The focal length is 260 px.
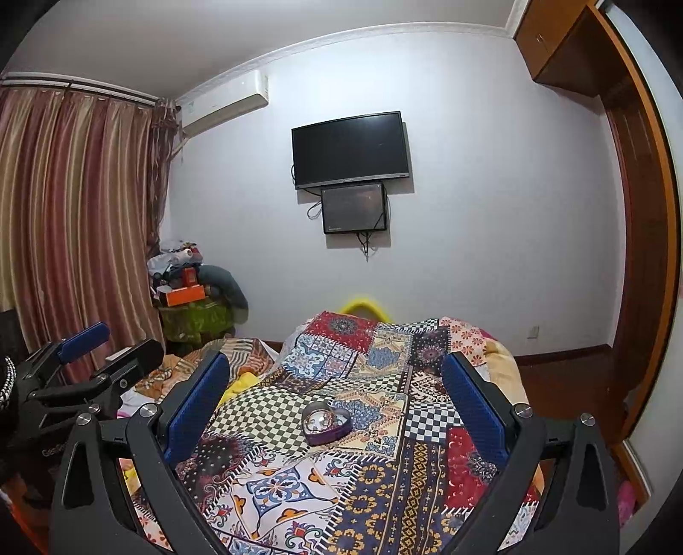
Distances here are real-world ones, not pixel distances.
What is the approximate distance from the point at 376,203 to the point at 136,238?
178.5 cm

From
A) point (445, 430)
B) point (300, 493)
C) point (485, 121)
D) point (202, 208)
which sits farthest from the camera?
point (202, 208)

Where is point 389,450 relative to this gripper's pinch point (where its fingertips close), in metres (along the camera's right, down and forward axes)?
(0.097, 0.250, 0.248)

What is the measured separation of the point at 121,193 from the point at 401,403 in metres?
2.22

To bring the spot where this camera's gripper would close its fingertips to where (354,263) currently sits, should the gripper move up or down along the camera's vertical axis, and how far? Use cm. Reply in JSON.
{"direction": "up", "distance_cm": 15.9}

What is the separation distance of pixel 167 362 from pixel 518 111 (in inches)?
99.11

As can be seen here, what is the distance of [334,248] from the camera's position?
1.69 meters

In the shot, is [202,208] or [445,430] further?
[202,208]

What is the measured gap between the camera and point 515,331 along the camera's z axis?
1.45 m

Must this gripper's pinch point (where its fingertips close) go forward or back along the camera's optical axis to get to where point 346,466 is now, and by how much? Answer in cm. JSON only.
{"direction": "forward", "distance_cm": 21.5}

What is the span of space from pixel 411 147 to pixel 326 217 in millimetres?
693

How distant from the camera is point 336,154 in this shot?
1490 mm

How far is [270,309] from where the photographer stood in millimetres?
1921

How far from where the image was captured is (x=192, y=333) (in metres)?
1.60

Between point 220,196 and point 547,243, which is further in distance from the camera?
point 220,196

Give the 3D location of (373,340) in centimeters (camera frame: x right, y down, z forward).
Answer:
(14.9, 21.2, 94.2)

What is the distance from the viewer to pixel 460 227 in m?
1.44

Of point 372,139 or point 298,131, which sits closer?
point 372,139

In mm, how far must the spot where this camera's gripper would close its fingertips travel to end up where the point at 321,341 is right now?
775

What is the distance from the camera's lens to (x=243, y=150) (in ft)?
5.70

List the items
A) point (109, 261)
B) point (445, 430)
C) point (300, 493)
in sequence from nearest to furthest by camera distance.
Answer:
point (300, 493) → point (445, 430) → point (109, 261)

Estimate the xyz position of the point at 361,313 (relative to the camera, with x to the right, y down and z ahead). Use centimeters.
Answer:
(18.8, 19.8, 169.9)

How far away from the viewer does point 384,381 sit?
623 millimetres

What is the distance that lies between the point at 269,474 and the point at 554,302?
189.0 centimetres

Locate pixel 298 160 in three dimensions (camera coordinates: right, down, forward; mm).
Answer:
(-223, -786, 1565)

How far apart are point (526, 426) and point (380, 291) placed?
162.4 cm

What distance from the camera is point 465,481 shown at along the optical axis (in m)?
0.28
